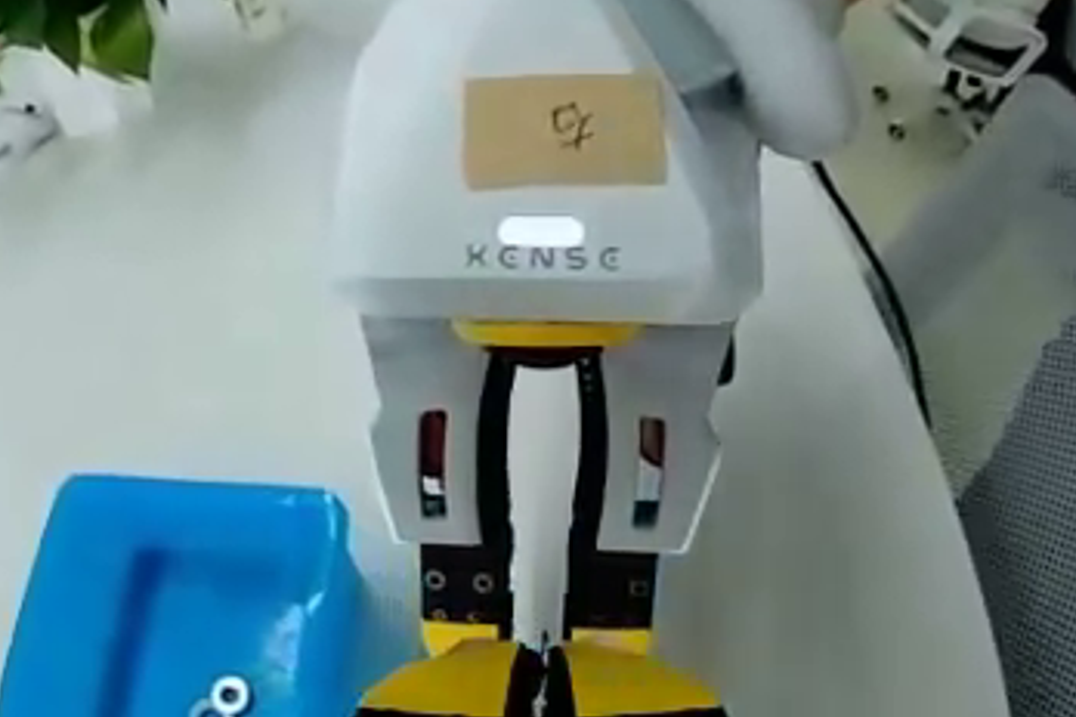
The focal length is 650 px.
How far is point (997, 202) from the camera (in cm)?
27.1
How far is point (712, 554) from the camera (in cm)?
23.7
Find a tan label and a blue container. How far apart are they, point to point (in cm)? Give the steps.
Tan label: pixel (561, 128), depth ~ 7.7 cm
Blue container: pixel (168, 585), depth ~ 22.4 cm
Gap in the image plane ~ 19.7 cm
Depth gap = 22.4 - 7.7 = 14.7 cm
Total distance = sqrt(gap in the image plane**2 + depth gap**2) = sqrt(19.7**2 + 14.7**2) = 24.6 cm
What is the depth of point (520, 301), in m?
0.08
